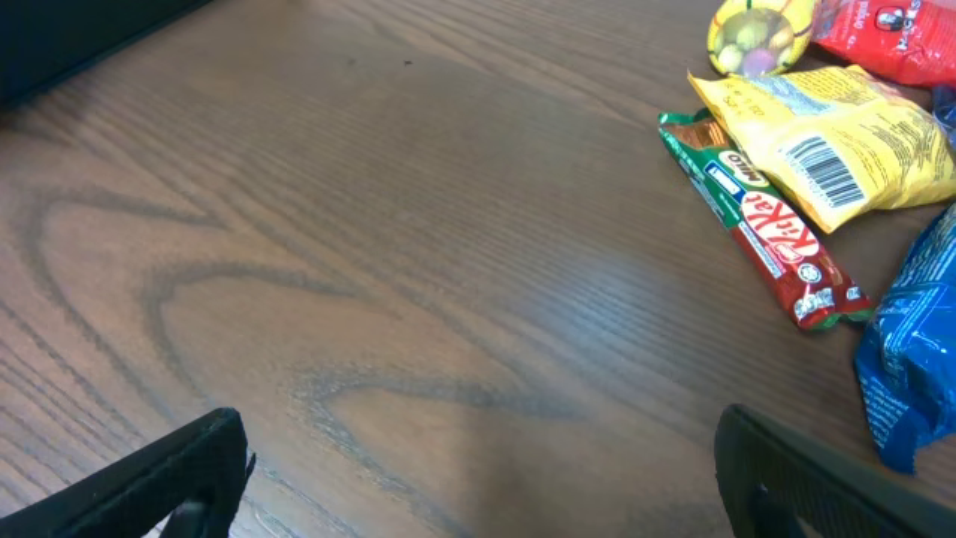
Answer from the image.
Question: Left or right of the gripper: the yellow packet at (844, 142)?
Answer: right

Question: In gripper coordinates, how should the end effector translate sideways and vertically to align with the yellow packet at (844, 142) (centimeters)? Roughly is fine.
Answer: 17 cm to the right; 3 cm up

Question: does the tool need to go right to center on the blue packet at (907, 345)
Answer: yes

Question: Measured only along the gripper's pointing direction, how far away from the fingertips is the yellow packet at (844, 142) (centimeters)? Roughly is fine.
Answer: 16 cm

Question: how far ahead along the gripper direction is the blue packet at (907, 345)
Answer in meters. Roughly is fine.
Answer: 0.07 m

